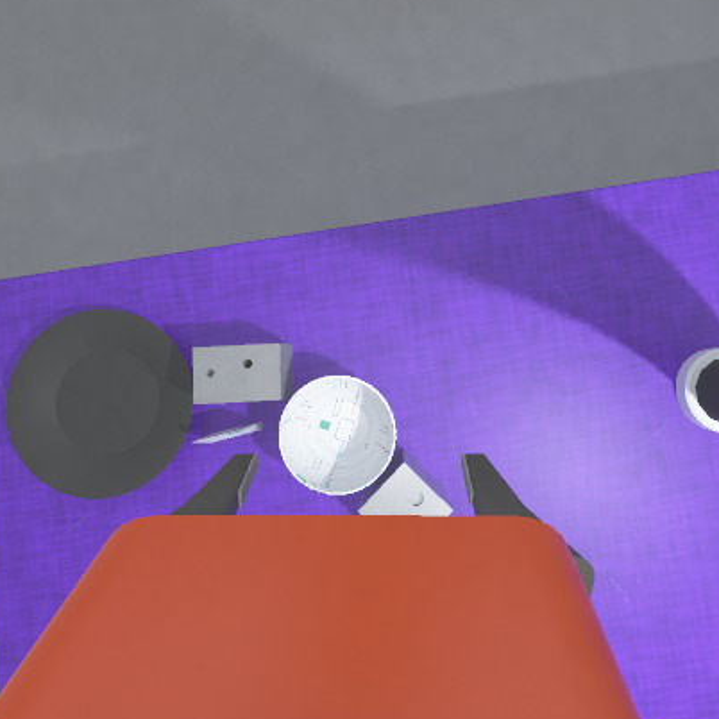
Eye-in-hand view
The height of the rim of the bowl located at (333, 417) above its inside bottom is 5.7 cm.
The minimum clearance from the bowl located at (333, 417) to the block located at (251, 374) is 0.7 cm.
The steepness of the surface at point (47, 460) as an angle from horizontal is 18°.
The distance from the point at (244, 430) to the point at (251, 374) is 6.3 cm.
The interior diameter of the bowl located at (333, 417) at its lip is 10.9 cm.
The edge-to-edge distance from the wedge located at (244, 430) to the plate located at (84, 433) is 1.8 cm.
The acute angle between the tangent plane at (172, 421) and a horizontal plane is 19°.
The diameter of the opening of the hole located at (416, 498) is 1.4 cm.
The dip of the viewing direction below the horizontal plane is 86°.
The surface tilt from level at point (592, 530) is 0°.
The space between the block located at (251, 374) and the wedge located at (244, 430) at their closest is 2.6 cm.
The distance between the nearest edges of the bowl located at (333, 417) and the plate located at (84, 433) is 10.6 cm.
